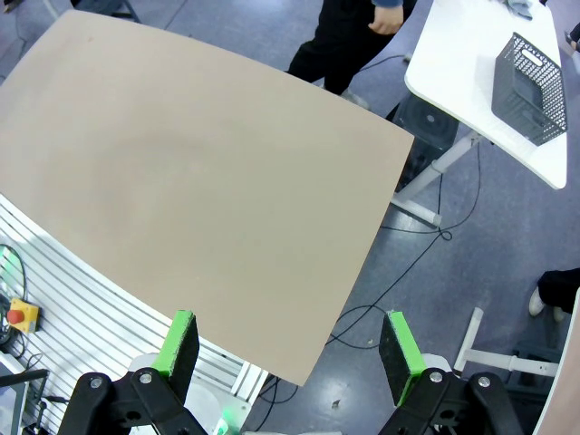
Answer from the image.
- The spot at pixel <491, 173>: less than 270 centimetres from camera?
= Yes
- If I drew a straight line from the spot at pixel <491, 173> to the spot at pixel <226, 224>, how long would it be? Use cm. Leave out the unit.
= 174.8
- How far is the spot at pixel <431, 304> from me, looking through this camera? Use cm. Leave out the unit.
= 152.1
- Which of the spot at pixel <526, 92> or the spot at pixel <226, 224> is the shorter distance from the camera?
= spot at pixel <226, 224>
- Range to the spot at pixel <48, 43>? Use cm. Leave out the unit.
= 72.6
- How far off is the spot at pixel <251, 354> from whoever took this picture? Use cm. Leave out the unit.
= 58.1
